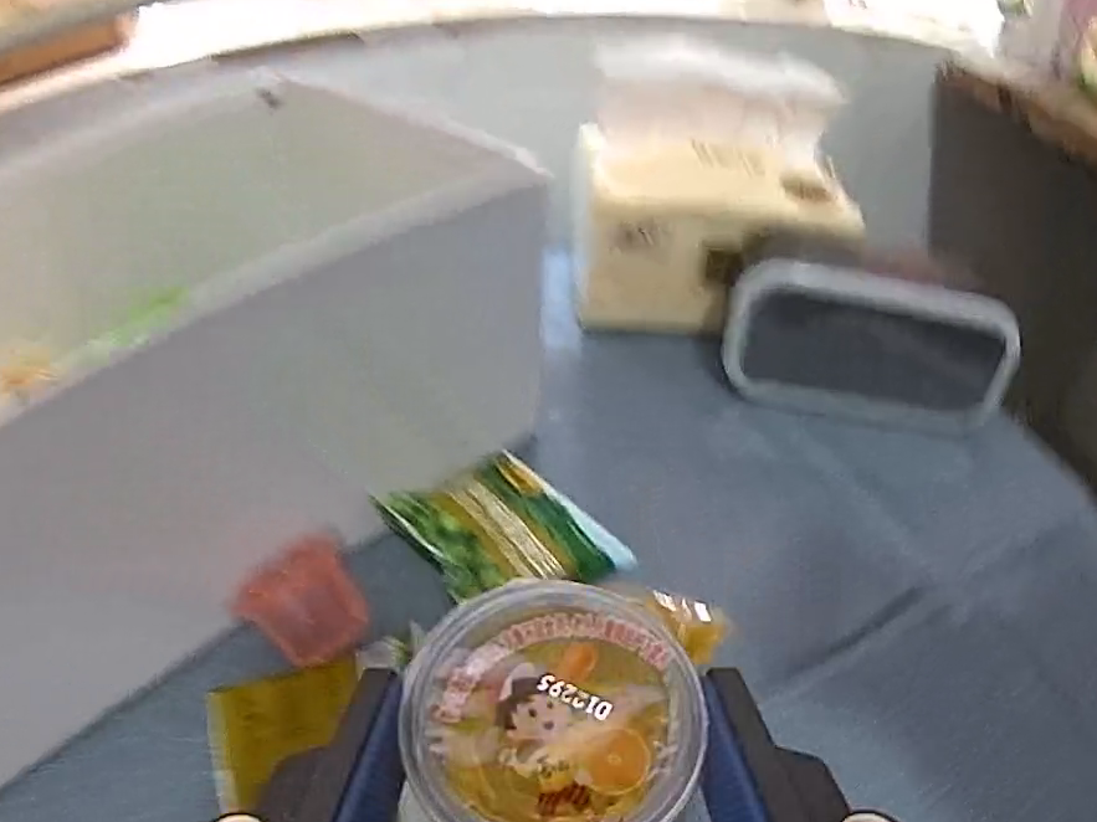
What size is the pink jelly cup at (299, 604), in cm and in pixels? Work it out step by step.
Physical size ~ 3.8 cm
Edge pixels: (274, 554), (327, 660)
Apparent size = sqrt((327 - 274)**2 + (660 - 554)**2) = 119 px
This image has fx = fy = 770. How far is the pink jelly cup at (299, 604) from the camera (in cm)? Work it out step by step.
Depth = focal length * physical size / apparent size = 770 * 3.8 / 119 = 24.6 cm
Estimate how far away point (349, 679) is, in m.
0.22
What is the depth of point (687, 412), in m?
0.34
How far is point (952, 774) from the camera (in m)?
0.22
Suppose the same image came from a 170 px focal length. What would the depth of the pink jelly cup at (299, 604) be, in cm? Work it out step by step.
Depth = focal length * physical size / apparent size = 170 * 3.8 / 119 = 5.4 cm
